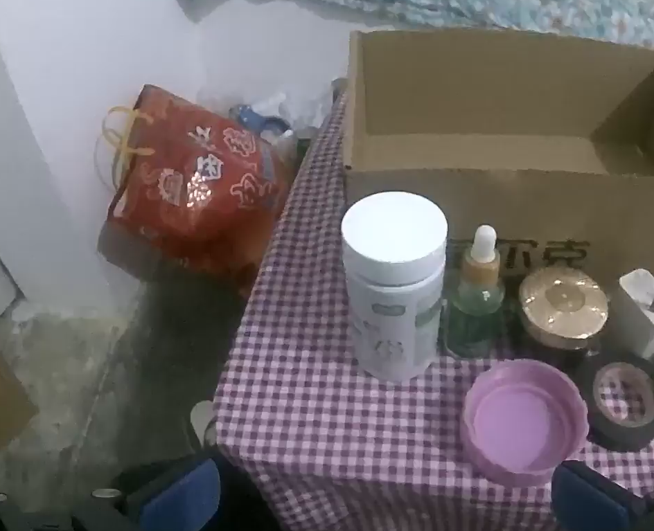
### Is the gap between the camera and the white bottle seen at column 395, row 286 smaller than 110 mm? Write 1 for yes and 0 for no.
0

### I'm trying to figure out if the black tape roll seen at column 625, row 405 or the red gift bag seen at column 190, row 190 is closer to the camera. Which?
the black tape roll

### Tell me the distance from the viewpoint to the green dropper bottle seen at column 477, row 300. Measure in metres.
0.262 m

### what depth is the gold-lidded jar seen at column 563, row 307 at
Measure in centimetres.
26.5 cm

